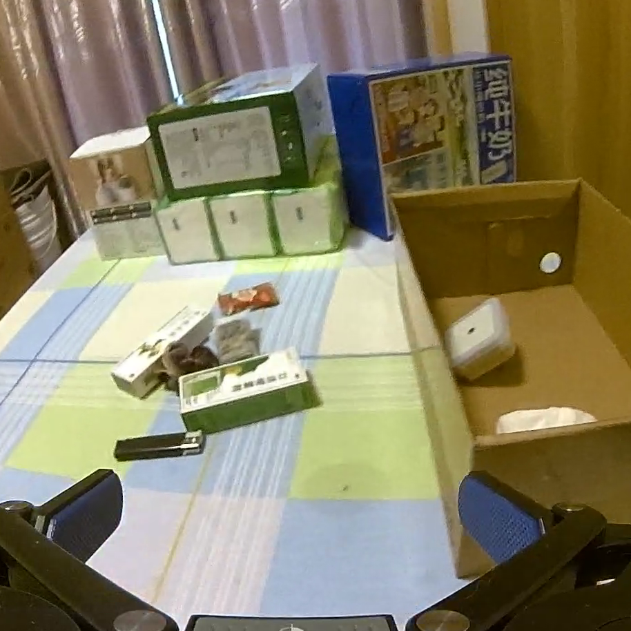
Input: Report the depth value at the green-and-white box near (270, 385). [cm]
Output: I'd say 44.9 centimeters.
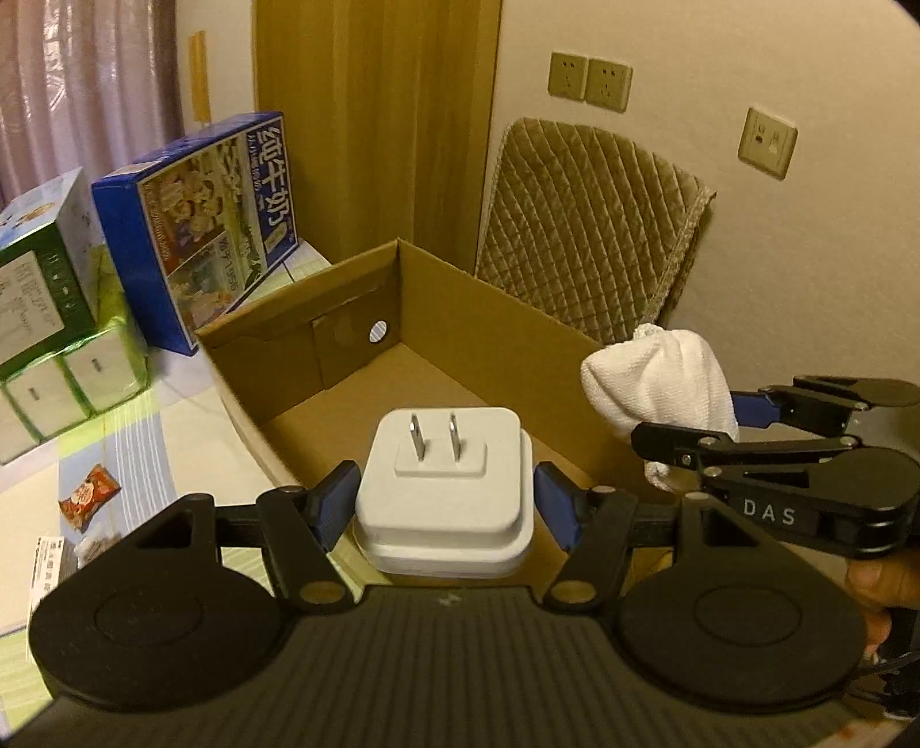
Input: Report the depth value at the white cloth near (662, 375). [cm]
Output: I'd say 18.5 centimeters.
